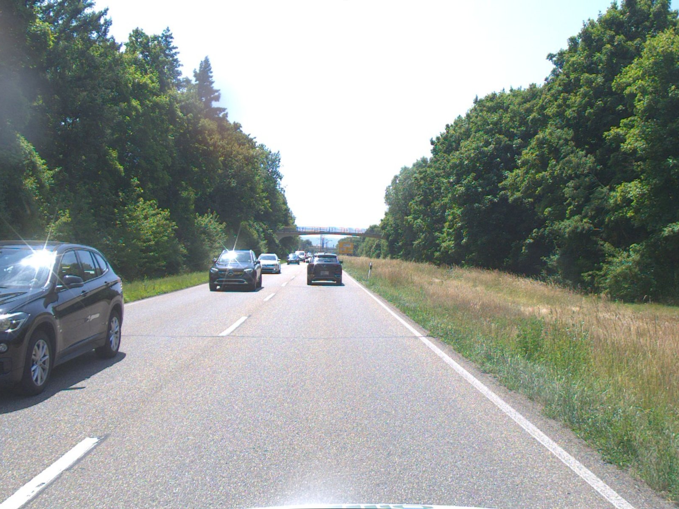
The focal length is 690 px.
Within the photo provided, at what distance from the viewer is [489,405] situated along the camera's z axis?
7.04 meters

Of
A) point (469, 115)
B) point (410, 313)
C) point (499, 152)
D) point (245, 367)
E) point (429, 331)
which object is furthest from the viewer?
point (469, 115)

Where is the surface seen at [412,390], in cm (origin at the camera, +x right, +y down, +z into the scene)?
(82, 145, 771)

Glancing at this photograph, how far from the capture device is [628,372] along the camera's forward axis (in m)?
9.06

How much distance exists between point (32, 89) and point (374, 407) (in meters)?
31.3

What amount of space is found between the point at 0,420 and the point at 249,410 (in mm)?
2256

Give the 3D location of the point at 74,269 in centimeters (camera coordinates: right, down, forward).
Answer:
(-376, 21, 974)

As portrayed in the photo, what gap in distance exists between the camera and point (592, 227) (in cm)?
3642

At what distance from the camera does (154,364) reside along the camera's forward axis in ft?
31.1

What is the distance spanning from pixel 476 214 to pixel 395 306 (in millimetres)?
32822

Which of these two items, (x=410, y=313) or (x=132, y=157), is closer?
(x=410, y=313)

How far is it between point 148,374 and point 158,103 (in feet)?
127

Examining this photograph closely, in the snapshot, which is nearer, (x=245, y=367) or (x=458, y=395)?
(x=458, y=395)

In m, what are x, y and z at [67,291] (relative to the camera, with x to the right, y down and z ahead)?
(-3.43, 0.45, 8.68)

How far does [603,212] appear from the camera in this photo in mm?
39717

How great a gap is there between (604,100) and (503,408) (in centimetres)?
3529

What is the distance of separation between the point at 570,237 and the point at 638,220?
24.1ft

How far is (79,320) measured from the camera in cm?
856

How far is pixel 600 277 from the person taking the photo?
119 feet

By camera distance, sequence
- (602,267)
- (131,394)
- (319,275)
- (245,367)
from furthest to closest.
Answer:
1. (602,267)
2. (319,275)
3. (245,367)
4. (131,394)

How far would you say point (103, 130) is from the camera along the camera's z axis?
132 ft

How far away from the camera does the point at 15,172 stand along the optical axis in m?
24.3

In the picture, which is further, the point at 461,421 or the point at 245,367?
the point at 245,367
